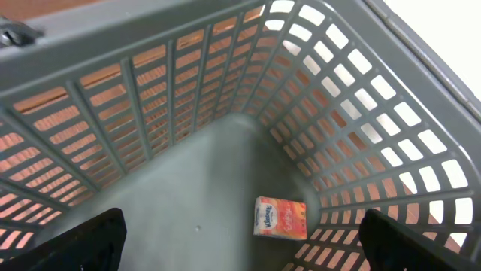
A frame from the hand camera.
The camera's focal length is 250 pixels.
The estimated length of the orange tissue pack is 7.7 cm.
From where the picture was taken, the grey basket is about 25.9 cm away.
A string stretched from the grey basket at pixel (189, 90) to the orange tissue pack at pixel (279, 219) would measure 21.4 cm.
